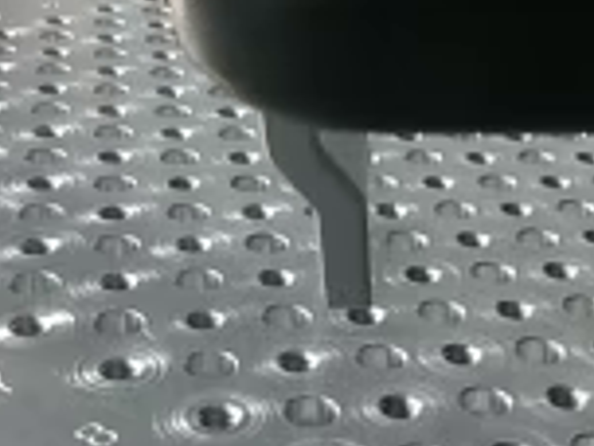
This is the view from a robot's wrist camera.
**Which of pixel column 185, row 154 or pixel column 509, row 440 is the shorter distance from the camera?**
pixel column 509, row 440

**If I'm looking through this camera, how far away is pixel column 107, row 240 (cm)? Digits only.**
23.2

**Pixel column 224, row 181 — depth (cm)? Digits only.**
25.9

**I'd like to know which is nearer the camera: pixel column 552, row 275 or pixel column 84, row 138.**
pixel column 552, row 275

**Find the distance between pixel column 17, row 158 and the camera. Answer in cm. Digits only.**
26.3

